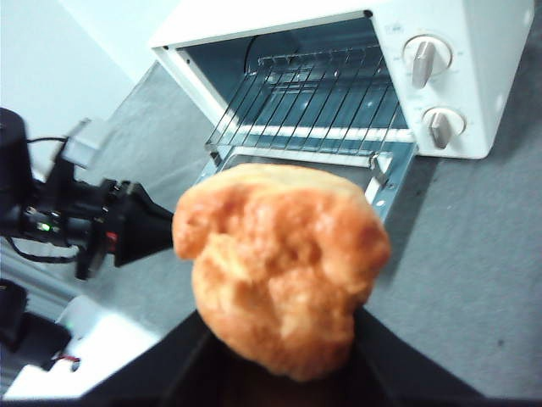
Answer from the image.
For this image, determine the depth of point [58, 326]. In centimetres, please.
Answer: ~53.8 cm.
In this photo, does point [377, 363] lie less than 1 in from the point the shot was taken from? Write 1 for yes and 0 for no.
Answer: 0
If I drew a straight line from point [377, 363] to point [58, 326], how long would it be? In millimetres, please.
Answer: ~585 mm.
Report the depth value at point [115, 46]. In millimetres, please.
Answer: ~1396 mm.
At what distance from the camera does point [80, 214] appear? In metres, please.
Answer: ~0.366 m.
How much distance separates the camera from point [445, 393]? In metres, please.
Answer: ~0.067 m.
